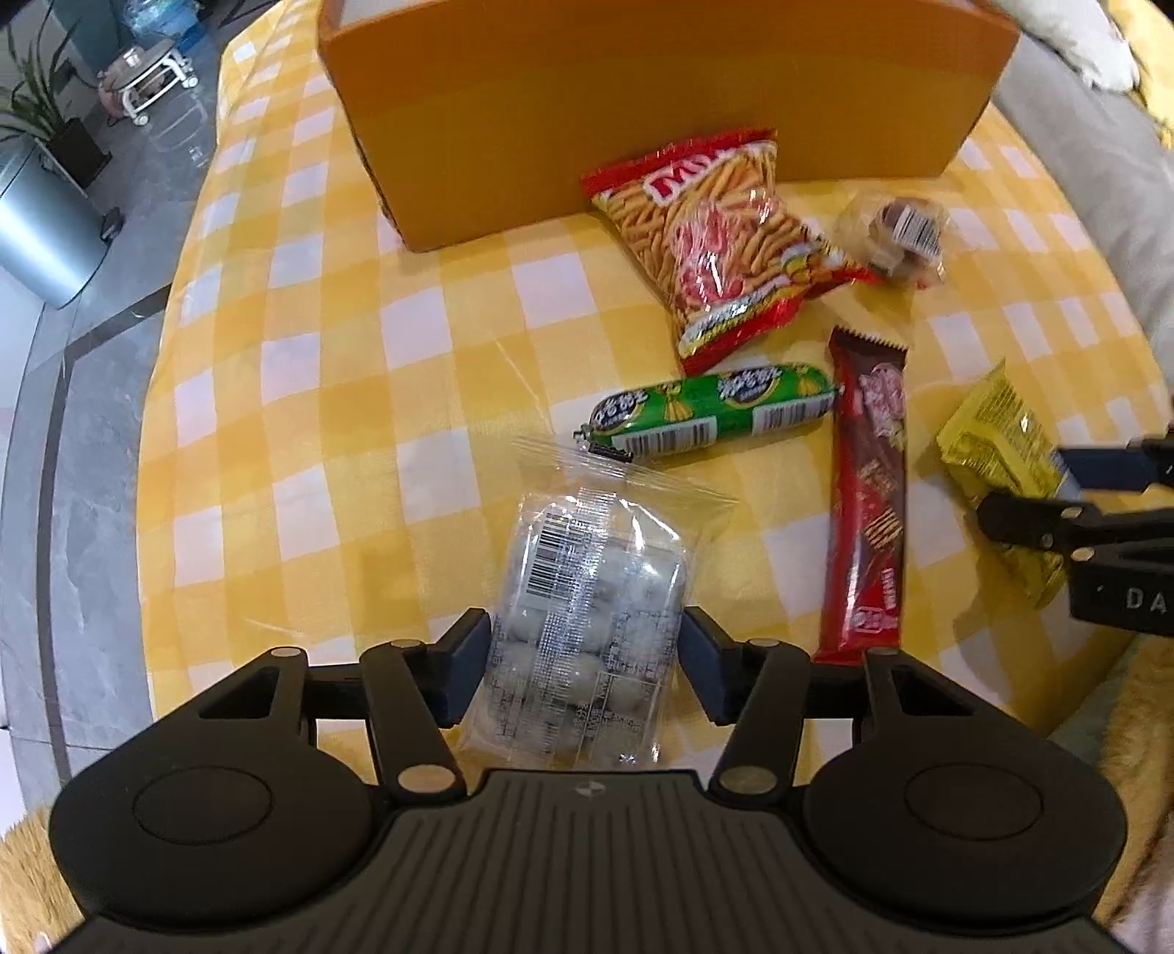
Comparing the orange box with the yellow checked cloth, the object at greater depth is the yellow checked cloth.
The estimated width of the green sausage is 2cm.
